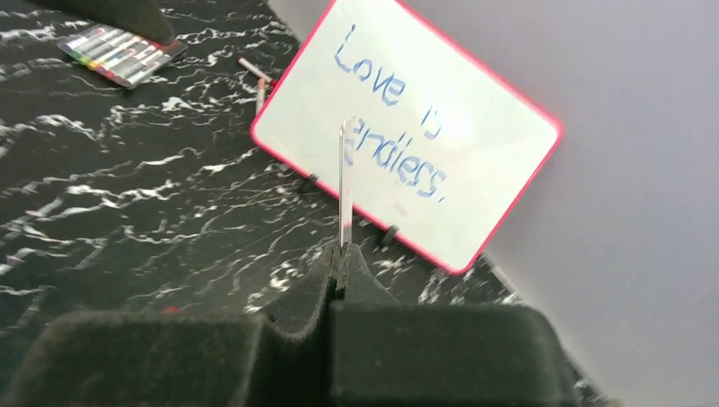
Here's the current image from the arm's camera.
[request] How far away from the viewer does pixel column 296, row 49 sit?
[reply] 78.6 cm
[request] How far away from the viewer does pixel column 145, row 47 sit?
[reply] 56.6 cm
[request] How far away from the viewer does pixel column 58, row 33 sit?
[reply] 51.7 cm
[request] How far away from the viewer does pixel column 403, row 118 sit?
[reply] 57.1 cm
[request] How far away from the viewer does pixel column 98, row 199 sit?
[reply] 42.5 cm
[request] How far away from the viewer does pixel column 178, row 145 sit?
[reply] 51.7 cm
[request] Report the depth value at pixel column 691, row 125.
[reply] 48.0 cm
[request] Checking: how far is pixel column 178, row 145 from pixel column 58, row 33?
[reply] 23.5 cm
